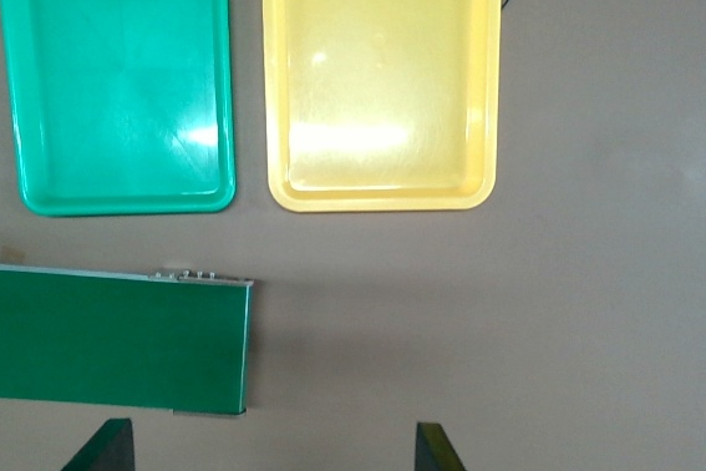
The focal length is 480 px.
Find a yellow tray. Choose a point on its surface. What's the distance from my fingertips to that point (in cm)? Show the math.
Where the fingertips would meet: at (278, 434), depth: about 16.4 cm
Yellow tray: at (380, 44), depth: about 56.2 cm
Ahead = object depth - fingertip depth = 56.2 - 16.4 = 39.8 cm
Right of the fingertips: about 9.2 cm
Down from the fingertips: about -31.1 cm
Total distance = sqrt(ahead^2 + right^2 + down^2) = sqrt(39.8^2 + 9.2^2 + (-31.1)^2) = 51.3 cm
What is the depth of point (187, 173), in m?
0.58
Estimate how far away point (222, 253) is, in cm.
59.4
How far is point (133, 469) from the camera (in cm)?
15.3
